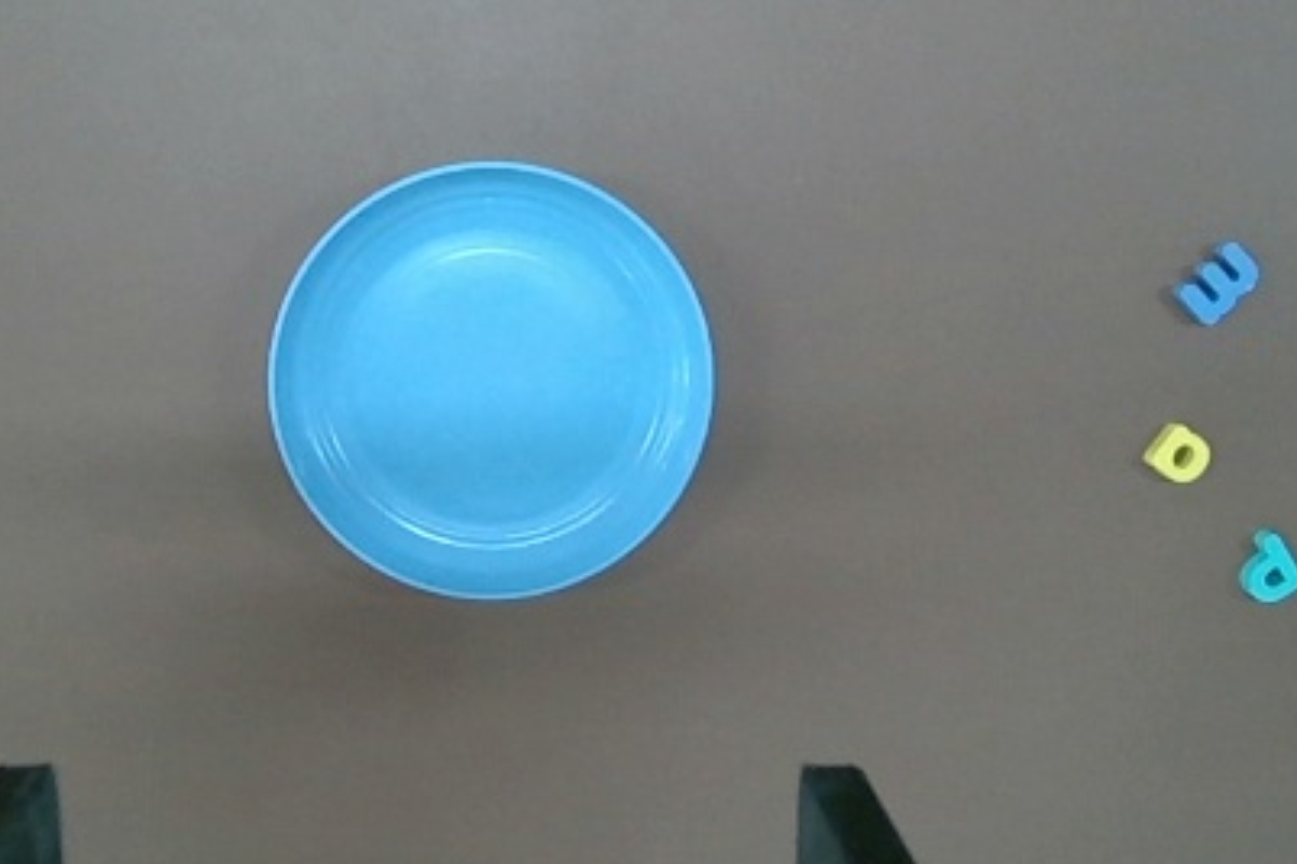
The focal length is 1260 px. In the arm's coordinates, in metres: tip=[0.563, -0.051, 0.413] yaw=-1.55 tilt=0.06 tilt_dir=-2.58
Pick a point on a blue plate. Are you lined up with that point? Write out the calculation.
Blue plate: at (490, 344)
Going straight down, the gripper lands at: (462, 330)
Offset right in the image ≈ 0.013 m
Offset up in the image ≈ -0.007 m
Image right, in the arm's axes = (cos(yaw), sin(yaw)) = (cos(-1.55), sin(-1.55)) = (0.021, -1.000)
Image up, in the arm's axes = (-sin(yaw), cos(yaw)) = (1.000, 0.021)
Move = offset right × image right + offset up × image up = 0.013 × (0.021, -1.000) + (-0.007) × (1.000, 0.021) = (-0.007, -0.013) m
Goal = tip + move = (0.563, -0.051) + (-0.007, -0.013) = (0.556, -0.064) m
Distance to move = √((-0.007)² + (-0.013)²) = 0.015 m
Lined up (within 0.02 m)? 0.015 < 0.02, so yes
